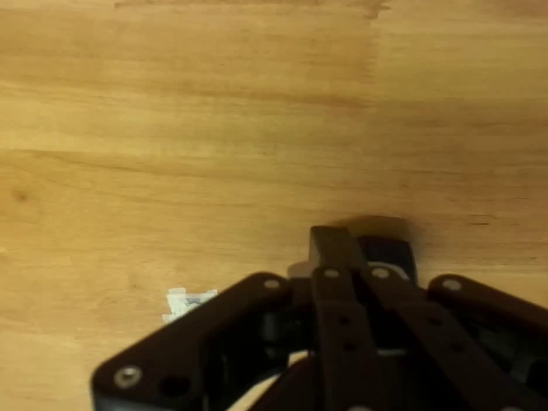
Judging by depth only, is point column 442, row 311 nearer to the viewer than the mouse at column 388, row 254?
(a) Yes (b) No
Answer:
a
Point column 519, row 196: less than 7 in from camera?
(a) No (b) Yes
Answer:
a
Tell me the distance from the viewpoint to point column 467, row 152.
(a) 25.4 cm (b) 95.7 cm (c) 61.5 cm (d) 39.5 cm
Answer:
a
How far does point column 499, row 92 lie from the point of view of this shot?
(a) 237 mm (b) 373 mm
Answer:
a
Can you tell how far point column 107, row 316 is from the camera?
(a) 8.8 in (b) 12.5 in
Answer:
b
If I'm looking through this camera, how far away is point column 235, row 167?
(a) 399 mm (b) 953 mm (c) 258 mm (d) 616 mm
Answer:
c
